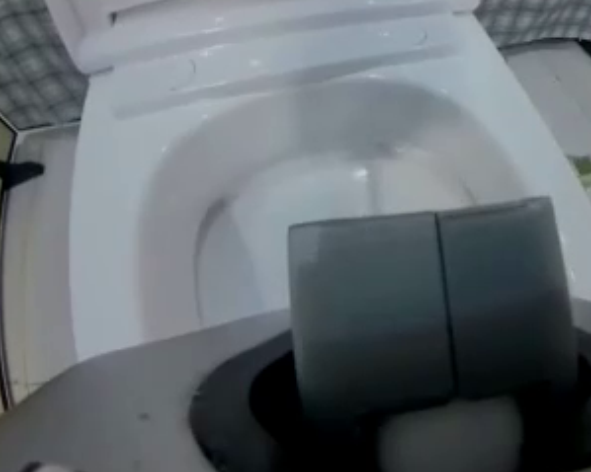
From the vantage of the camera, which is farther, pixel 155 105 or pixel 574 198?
pixel 155 105

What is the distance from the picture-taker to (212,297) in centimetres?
29.8

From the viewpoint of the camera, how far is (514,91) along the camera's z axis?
174 mm

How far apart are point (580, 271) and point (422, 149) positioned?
177 millimetres

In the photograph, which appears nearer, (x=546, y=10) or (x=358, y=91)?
(x=358, y=91)

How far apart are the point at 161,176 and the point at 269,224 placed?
145 mm

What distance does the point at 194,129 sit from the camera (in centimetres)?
21.2

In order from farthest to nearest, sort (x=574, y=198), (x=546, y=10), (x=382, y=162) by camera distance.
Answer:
(x=546, y=10) → (x=382, y=162) → (x=574, y=198)

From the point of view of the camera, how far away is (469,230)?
60mm

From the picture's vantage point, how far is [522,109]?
169 millimetres

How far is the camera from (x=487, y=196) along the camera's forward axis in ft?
0.669

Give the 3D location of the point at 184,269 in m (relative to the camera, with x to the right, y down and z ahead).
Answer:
(-0.083, 0.027, 0.244)

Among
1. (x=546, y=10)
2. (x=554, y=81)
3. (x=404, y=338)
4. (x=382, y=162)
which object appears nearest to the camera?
(x=404, y=338)

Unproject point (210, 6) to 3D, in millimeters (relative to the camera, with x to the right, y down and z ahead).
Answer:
(-78, -164, 191)

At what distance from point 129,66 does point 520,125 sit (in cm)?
30.6

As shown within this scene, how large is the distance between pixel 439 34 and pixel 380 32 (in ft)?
0.172

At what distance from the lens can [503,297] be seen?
5.7 centimetres

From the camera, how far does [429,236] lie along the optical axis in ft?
0.207

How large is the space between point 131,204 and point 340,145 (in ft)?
0.640

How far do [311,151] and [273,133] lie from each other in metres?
0.062

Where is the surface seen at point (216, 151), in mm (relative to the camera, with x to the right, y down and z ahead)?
(-64, -63, 239)

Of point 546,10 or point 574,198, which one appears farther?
point 546,10

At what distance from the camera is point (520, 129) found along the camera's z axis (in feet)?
0.544
